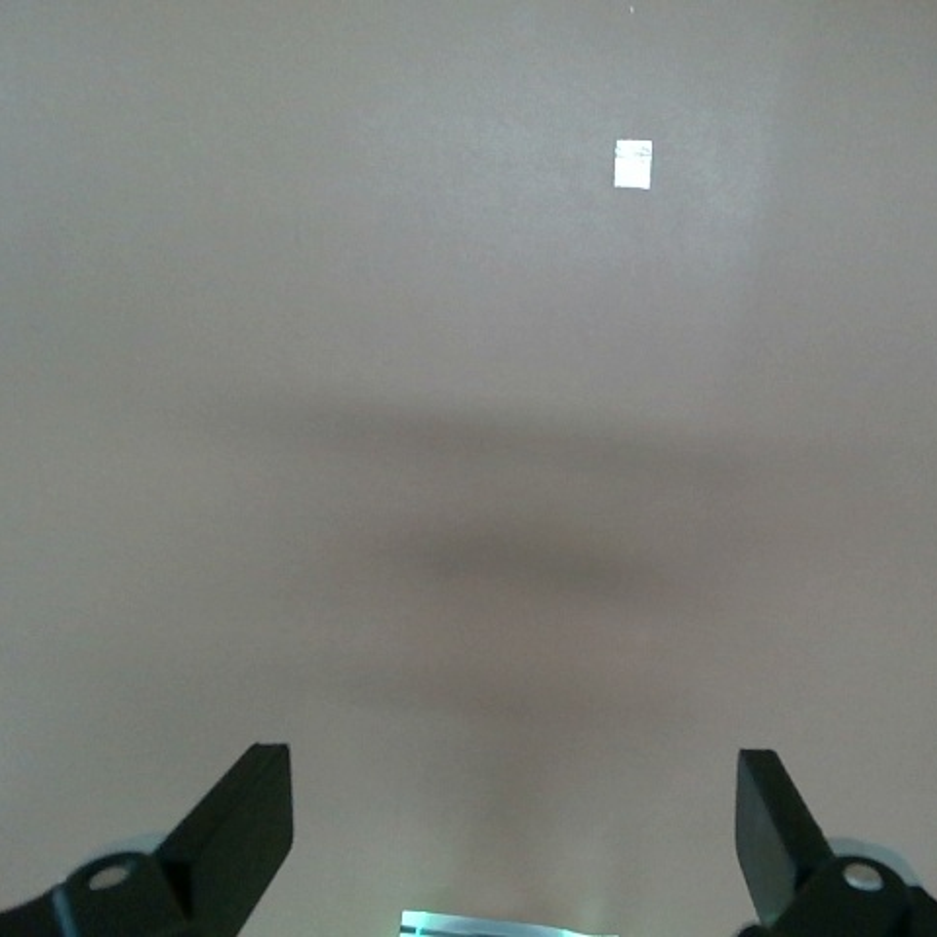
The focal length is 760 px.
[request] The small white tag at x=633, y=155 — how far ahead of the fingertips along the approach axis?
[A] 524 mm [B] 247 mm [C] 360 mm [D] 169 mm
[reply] C
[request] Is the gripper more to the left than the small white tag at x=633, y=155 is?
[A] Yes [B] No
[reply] A
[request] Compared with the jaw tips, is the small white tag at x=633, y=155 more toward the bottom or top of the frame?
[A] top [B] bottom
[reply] A
